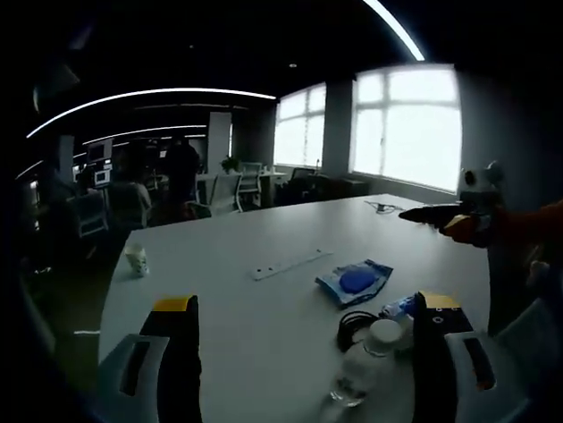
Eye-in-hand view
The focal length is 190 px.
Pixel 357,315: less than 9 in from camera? No
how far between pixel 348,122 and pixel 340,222 98.6 in
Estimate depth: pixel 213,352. 9.9 in
